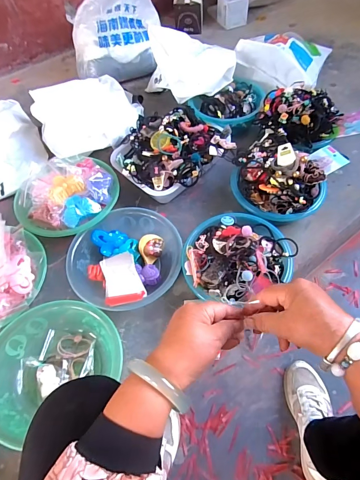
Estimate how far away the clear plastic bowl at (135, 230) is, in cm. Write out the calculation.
Edges: (65, 258), (182, 257)
Real size ≈ 25.4 cm
Apparent size = √((182 − 65)² + (258 − 257)²) = 117 px
Focal length ≈ 310 px
Distance = focal length × real size ÷ apparent size = 310 × 25.4 ÷ 117 = 67.3 cm
